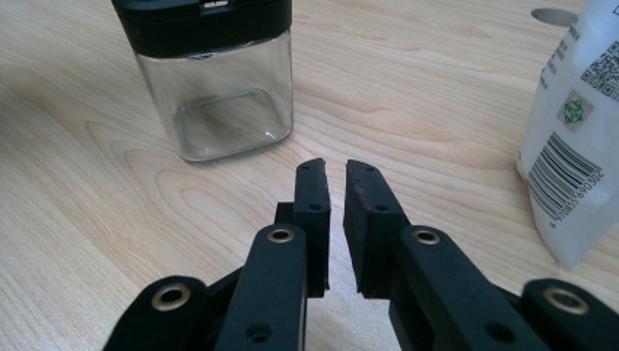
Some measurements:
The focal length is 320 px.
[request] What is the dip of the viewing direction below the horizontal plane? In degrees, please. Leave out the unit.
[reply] 48
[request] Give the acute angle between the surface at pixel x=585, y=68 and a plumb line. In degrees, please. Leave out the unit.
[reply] 4
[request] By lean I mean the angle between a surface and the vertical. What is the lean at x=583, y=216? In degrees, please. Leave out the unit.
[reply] 2
